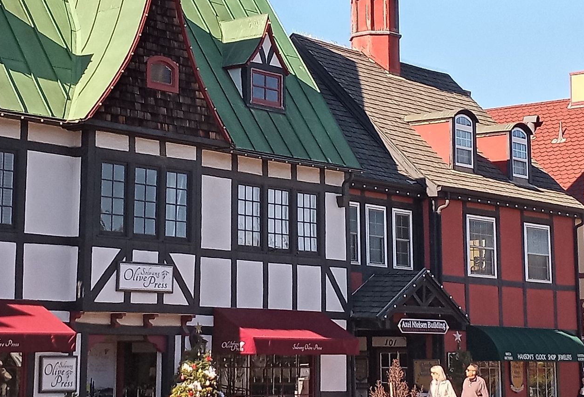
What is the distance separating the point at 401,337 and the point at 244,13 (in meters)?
8.74

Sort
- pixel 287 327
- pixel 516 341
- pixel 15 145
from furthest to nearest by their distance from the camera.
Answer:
pixel 516 341, pixel 287 327, pixel 15 145

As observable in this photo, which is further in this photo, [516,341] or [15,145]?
[516,341]

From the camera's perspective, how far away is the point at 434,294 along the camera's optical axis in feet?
97.7

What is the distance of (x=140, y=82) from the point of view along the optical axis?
2358 cm

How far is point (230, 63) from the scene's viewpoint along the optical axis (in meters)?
27.6

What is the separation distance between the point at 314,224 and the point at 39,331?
28.1 ft

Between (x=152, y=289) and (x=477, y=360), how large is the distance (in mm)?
11723

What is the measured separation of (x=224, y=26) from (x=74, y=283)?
8.34 meters

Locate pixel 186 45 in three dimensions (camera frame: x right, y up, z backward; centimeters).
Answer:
(-204, 295, -2446)

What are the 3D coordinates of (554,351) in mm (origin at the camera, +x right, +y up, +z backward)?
(7005, -4061, -34282)

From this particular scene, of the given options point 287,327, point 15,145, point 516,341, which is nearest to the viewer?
point 15,145

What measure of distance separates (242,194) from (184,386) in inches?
178

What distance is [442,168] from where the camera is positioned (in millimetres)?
32905

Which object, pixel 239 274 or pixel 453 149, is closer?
pixel 239 274

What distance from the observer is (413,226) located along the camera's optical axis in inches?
1255

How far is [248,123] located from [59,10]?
4604mm

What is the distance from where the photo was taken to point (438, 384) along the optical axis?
25174 millimetres

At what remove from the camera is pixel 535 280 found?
3537cm

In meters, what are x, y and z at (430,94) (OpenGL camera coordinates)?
(4.19, 3.16, -38.44)

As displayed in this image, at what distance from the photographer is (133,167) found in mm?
23688

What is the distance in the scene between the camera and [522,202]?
34.4 meters

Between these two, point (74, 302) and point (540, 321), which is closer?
point (74, 302)
